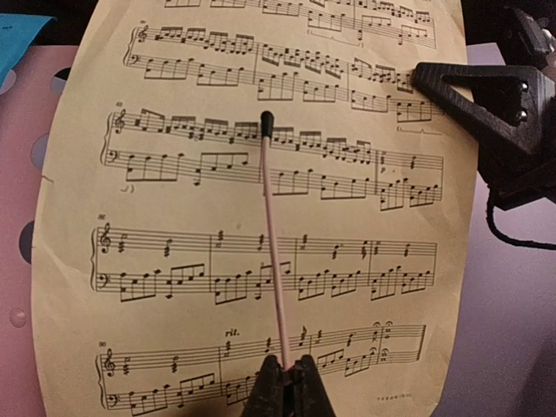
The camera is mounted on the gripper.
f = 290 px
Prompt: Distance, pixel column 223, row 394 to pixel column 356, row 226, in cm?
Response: About 10.1cm.

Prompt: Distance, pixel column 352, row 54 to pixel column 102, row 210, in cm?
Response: About 14.1cm.

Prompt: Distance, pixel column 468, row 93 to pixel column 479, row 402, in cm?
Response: About 53.5cm.

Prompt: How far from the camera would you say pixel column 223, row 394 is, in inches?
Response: Close to 4.5in.

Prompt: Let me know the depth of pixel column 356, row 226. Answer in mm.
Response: Looks like 136mm.

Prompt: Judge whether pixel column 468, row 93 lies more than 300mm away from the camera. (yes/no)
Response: no

